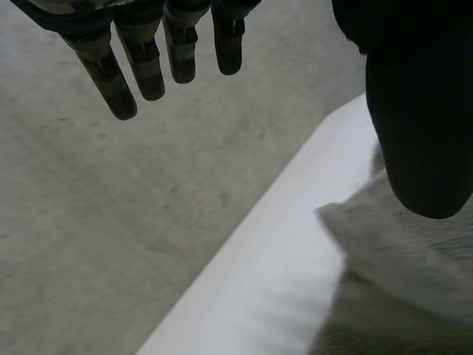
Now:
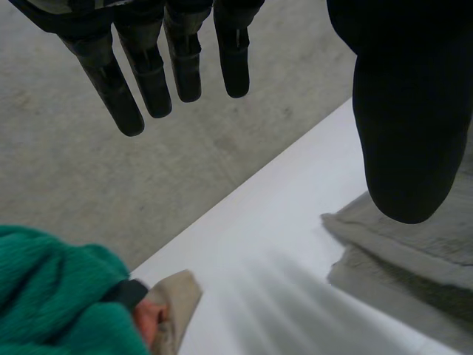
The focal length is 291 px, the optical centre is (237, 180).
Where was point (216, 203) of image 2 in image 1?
[162, 318]
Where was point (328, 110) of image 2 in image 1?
[265, 186]
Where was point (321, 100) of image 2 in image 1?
[256, 177]
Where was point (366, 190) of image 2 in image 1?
[316, 290]
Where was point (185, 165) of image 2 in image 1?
[117, 282]
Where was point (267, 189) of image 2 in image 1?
[215, 294]
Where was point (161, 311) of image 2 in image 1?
out of view
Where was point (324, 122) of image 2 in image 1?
[263, 199]
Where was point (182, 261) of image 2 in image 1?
out of view
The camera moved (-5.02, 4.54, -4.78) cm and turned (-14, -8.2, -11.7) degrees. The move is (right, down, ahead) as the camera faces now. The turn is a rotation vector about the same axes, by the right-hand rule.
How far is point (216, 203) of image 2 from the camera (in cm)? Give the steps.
In image 1: (162, 318)
Lens distortion: small
Without the rotation = (162, 318) rotated by (14, 8.2, 11.7) degrees = (192, 224)
Disparity in x = 192 − 216 = -24 px
Pixels from centre = 192 − 237 = -45 px
Depth = (focal length × move right − pixels from centre × move ahead) / disparity = (291 × (-5.02) − (-45) × (-4.78)) / (-24) = (-1460.82 − 215.1) / (-24) = -1675.92 / (-24) = 69.8 cm
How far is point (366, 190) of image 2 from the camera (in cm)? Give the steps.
In image 1: (316, 290)
Lens distortion: small
Without the rotation = (316, 290) rotated by (14, 8.2, 11.7) degrees = (339, 235)
Disparity in y = 235 − 190 = 45 px
Pixels from centre = 235 − 180 = 55 px
Depth = (focal length × move down − pixels from centre × move ahead) / disparity = (291 × 4.54 − 55 × (-4.78)) / 45 = (1321.14 − (-262.9)) / 45 = 1584.04 / 45 = 35.2 cm
